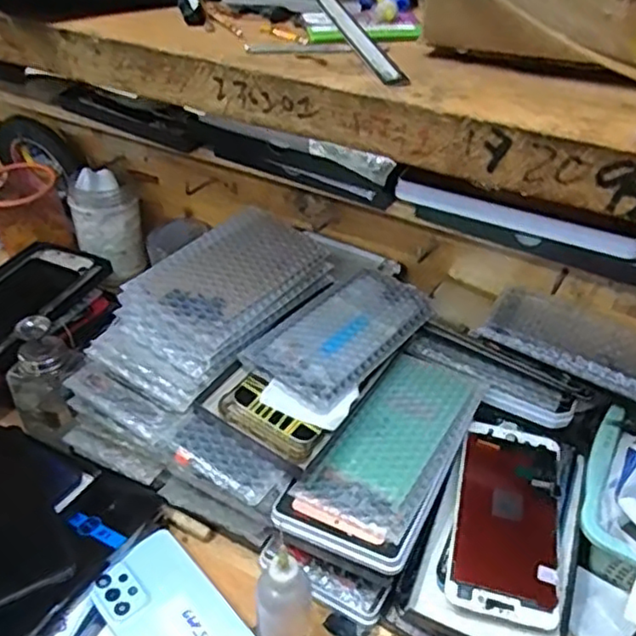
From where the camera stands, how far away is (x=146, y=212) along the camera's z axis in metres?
0.781

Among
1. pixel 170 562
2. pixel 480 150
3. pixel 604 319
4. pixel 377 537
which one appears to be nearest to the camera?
pixel 480 150

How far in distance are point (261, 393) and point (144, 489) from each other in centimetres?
13.5

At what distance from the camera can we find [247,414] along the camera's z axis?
477 mm

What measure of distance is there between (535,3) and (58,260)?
63.6 cm

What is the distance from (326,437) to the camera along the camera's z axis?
0.470 metres

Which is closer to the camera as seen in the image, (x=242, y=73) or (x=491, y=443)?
(x=242, y=73)

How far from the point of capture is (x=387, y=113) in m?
0.185

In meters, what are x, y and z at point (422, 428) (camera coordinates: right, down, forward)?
(0.080, 0.086, 0.498)

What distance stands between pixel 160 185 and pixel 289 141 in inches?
10.92

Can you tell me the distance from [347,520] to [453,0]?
34.4 centimetres

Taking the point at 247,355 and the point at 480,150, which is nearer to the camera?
the point at 480,150

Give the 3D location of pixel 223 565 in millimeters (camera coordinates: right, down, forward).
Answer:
(-74, 192, 502)

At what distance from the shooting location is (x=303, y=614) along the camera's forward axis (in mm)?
427

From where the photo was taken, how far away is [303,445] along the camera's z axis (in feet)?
1.527

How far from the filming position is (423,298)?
573mm

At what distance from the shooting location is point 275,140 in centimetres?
53.5

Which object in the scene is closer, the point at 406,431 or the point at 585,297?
the point at 406,431

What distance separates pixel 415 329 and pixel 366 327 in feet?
0.142

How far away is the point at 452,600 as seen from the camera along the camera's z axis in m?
0.430

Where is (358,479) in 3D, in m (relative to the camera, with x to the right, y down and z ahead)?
(0.029, 0.117, 0.465)

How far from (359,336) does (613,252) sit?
0.649 ft

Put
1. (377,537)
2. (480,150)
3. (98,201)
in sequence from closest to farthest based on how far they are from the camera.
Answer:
(480,150), (377,537), (98,201)
